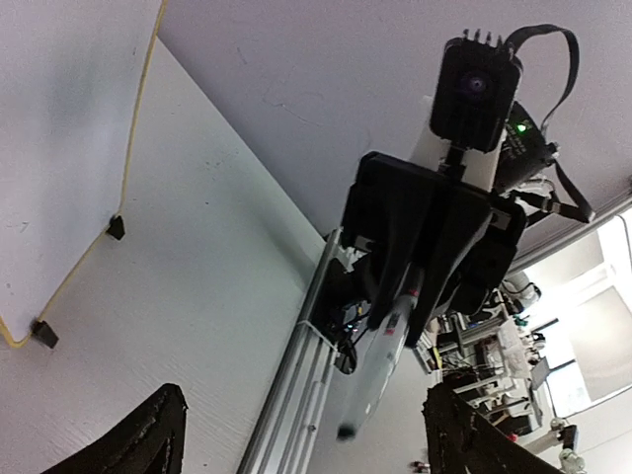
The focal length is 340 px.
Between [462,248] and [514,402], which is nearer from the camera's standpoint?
[462,248]

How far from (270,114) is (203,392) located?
0.555 metres

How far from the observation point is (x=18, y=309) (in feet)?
0.626

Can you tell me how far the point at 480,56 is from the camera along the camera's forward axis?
11.3 centimetres

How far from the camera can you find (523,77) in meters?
0.522

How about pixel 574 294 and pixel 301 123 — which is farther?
pixel 574 294

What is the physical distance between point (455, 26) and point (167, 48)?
24.07 inches

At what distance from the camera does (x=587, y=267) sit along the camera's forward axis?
3.380m

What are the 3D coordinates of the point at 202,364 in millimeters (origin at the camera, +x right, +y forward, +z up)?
(-128, 377, -164)

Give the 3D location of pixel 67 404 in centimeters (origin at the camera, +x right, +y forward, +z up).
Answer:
(-22.5, 23.0, -16.2)

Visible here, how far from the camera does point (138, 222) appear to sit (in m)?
0.401

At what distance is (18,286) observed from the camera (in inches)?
7.28

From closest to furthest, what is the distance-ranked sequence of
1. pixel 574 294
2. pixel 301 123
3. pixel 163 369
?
1. pixel 163 369
2. pixel 301 123
3. pixel 574 294

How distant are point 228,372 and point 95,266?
0.697ft

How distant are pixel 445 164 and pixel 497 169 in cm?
5.8

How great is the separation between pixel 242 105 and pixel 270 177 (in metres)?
0.172

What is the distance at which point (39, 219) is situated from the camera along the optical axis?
191 millimetres

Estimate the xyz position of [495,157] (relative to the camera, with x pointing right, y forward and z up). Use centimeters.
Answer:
(10.3, 16.3, 4.0)

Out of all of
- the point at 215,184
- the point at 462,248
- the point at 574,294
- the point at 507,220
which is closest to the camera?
the point at 462,248

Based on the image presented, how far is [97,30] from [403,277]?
225 mm

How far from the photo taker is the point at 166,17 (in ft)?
2.037

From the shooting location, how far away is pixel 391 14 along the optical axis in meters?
0.537
